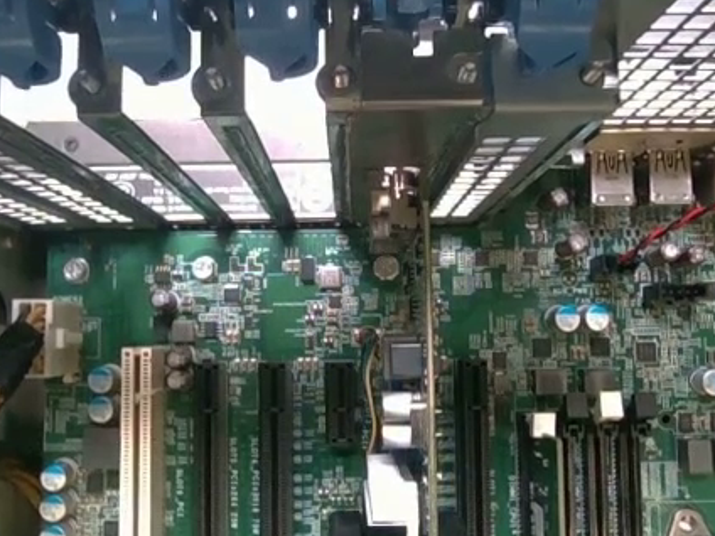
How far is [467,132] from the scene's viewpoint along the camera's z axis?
120 millimetres

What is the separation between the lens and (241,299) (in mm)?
213

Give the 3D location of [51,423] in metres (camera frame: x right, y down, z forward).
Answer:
(-0.097, 0.050, 0.207)

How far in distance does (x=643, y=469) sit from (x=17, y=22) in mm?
206

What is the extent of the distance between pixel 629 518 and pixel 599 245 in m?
0.086

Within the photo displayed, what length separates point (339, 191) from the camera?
170 millimetres

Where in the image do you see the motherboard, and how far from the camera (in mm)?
(277, 310), 213 mm

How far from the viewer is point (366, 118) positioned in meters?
0.112

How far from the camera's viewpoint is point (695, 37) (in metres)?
0.130

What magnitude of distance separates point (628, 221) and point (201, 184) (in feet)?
0.449

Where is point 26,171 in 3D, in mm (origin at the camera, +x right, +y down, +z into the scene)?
(-71, -21, 141)

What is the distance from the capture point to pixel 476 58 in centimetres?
10.7

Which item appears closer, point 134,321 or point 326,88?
point 326,88

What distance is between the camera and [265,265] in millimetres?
215

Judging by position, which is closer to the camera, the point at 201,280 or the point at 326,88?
the point at 326,88

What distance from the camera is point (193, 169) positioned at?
147 millimetres

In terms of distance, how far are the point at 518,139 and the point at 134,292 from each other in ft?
0.456

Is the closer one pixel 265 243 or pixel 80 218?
pixel 80 218
